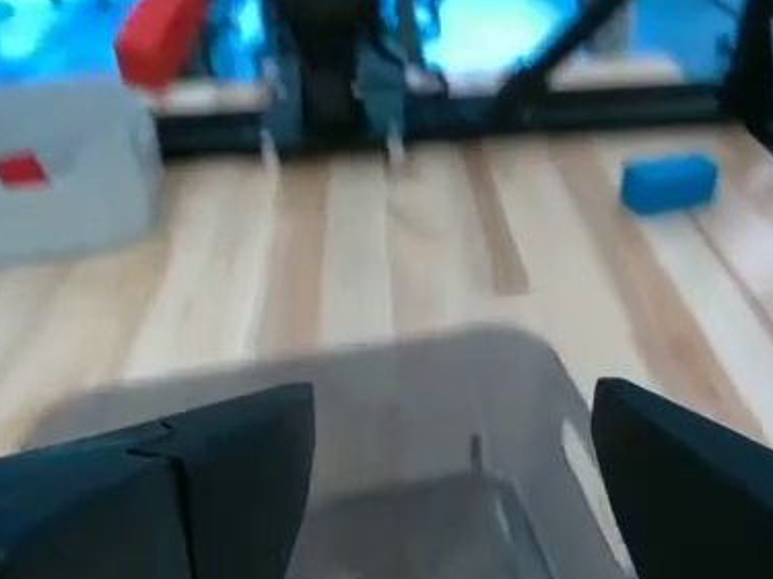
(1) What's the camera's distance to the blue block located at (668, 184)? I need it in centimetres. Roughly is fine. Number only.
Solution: 47
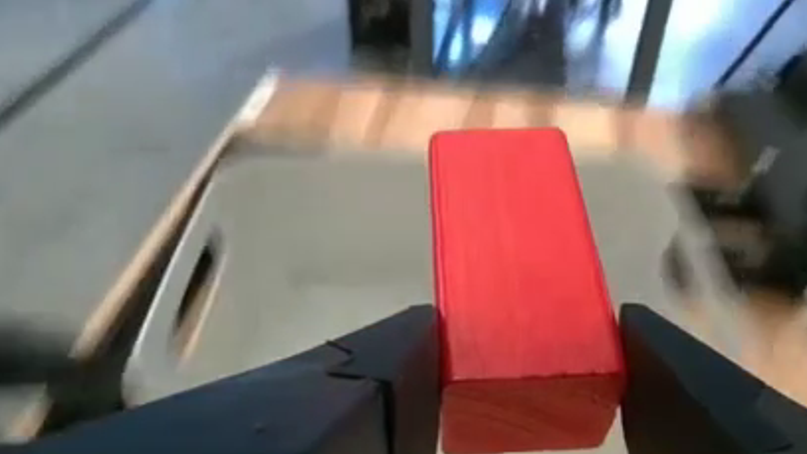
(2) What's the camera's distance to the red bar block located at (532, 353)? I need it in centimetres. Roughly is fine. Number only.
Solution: 10
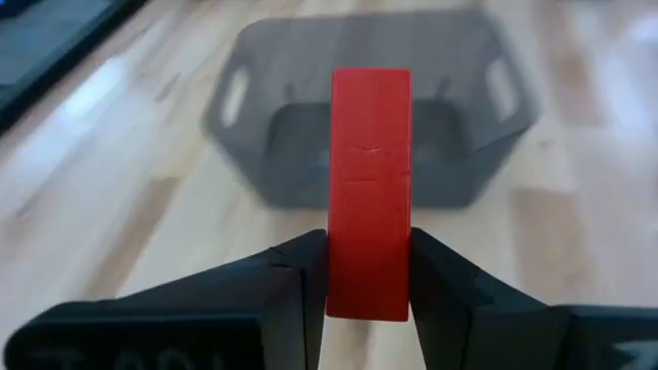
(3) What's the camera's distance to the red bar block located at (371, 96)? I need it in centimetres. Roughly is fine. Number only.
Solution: 10
